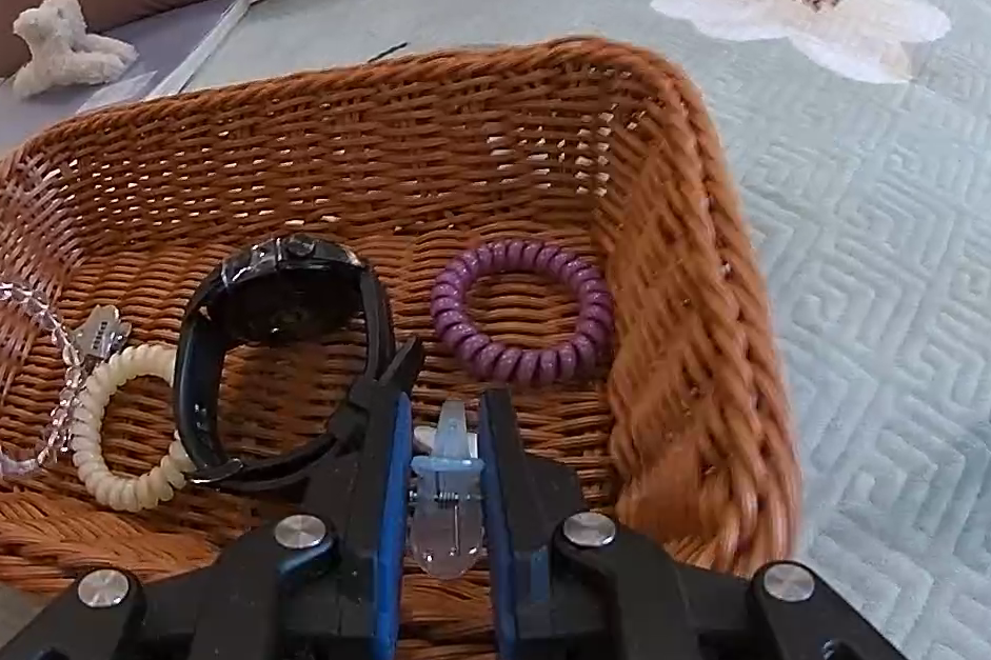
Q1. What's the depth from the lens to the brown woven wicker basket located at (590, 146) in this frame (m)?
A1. approximately 0.211 m

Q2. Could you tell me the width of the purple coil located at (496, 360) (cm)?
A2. approximately 5.1 cm

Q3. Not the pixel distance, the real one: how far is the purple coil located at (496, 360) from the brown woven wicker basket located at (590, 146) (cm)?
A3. approximately 8.2 cm

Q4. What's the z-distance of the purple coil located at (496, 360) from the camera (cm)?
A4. approximately 17.1 cm

